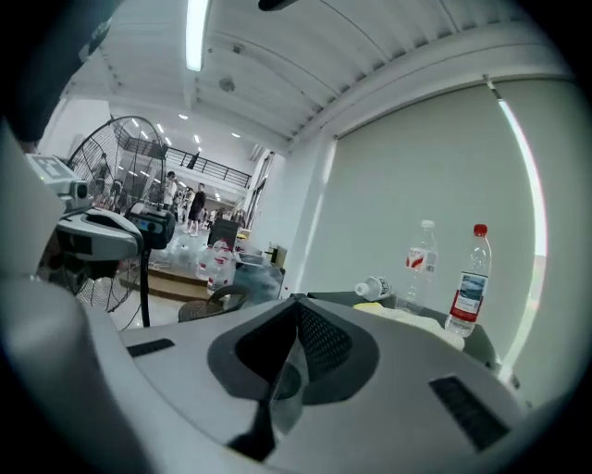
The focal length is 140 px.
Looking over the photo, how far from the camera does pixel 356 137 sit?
4.417ft

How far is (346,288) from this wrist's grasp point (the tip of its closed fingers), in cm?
109.4

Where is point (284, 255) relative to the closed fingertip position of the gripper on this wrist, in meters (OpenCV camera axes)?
(-0.151, 0.227, 1.462)

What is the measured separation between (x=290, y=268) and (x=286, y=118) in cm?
223.2

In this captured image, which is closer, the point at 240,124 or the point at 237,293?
the point at 237,293

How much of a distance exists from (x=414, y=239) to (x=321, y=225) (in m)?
0.938

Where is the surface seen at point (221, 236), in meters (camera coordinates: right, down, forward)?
(-1.447, 0.099, 2.451)

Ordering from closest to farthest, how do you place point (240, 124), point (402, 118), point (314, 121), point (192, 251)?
point (402, 118) → point (314, 121) → point (240, 124) → point (192, 251)

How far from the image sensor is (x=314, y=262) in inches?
57.12

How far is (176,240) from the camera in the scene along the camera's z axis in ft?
8.703

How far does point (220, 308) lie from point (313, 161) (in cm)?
183.4

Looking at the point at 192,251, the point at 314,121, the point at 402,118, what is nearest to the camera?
the point at 402,118

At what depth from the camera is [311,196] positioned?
1.553 metres

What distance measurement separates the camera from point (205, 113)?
1661mm

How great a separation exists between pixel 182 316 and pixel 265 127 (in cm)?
289.4

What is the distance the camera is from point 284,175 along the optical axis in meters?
2.406

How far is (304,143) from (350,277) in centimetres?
202.6

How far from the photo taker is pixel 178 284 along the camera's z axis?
156.1 cm

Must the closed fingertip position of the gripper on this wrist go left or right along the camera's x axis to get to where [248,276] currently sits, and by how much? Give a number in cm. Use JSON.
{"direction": "left", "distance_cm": 48.1}

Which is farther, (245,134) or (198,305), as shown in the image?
(245,134)

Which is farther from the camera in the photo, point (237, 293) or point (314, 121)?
point (314, 121)

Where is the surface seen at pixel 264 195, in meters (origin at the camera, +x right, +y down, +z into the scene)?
(-0.848, -0.877, 3.360)

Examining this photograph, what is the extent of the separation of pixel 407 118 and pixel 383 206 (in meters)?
0.852

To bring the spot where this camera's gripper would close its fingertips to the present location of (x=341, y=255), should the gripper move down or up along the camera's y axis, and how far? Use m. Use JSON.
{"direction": "down", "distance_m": 0.161}

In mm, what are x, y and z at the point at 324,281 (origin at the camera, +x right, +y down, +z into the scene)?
(243, 477, 1266)

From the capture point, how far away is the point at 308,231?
1556 mm

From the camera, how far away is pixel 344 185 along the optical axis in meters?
1.358
